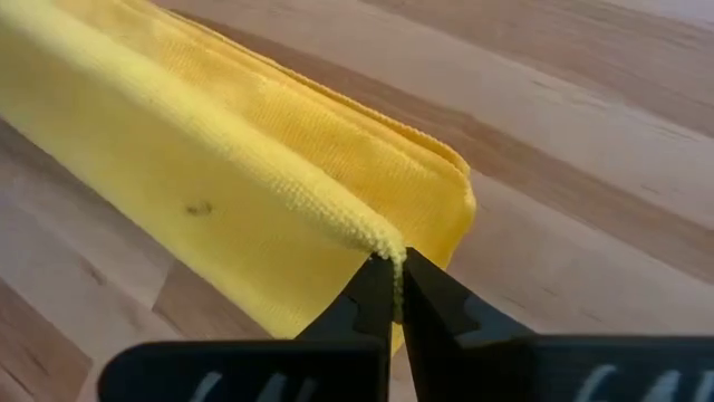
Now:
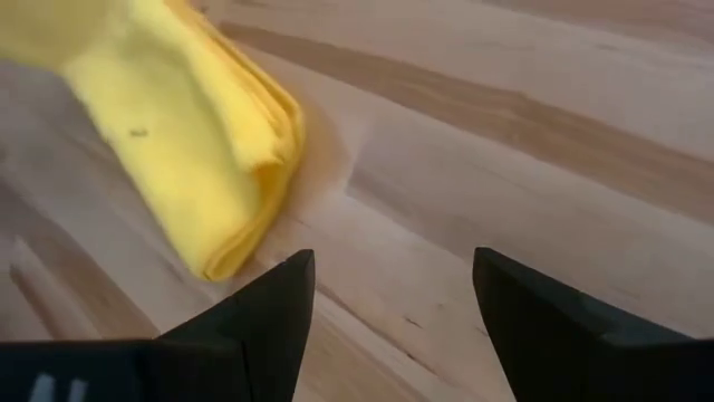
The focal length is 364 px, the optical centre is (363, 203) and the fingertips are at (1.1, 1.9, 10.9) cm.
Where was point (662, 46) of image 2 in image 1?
[581, 89]
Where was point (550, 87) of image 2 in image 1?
[493, 112]
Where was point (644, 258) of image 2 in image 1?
[563, 263]
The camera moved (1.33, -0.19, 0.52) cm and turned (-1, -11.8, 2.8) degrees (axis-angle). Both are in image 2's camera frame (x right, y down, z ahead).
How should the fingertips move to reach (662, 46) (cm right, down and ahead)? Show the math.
In image 1: (581, 89)
Lens distortion: small
With the camera's turn undone = (581, 89) rotated by (1, 11.8, -2.8) degrees = (693, 48)
Disparity in x = 693 - 662 = 31 px
Pixels from centre = 693 - 363 = 330 px
Depth = (focal length * move right - pixels from centre * move ahead) / disparity = (364 * 1.33 - 330 * 0.52) / 31 = (484.12 - 171.6) / 31 = 312.52 / 31 = 10.1 cm
Right of the camera = (x - centre x) * depth / focal length = (662 - 363) * 10.1 / 364 = 8.3 cm
Down from the camera = (y - centre y) * depth / focal length = (46 - 203) * 10.1 / 364 = -4.4 cm
Offset = (right, down, depth) - fingertips = (8.3, -4.4, 10.1) - (1.1, 1.9, 10.9) = (7.2, -6.3, -0.8) cm
Between the fingers? no
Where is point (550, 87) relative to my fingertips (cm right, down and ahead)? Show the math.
In image 1: (493, 112)
Lens distortion: small
With the camera's turn undone = (493, 112) rotated by (1, 11.8, -2.8) degrees = (581, 87)
Disparity in x = 581 - 550 = 31 px
Pixels from centre = 581 - 363 = 218 px
Depth = (focal length * move right - pixels from centre * move ahead) / disparity = (364 * 1.33 - 218 * 0.52) / 31 = (484.12 - 113.36) / 31 = 370.76 / 31 = 12.0 cm
Right of the camera = (x - centre x) * depth / focal length = (550 - 363) * 12.0 / 364 = 6.2 cm
Down from the camera = (y - centre y) * depth / focal length = (87 - 203) * 12.0 / 364 = -3.8 cm
Offset = (right, down, depth) - fingertips = (6.2, -3.8, 12.0) - (1.1, 1.9, 10.9) = (5.1, -5.7, 1.1) cm
Between the fingers? no
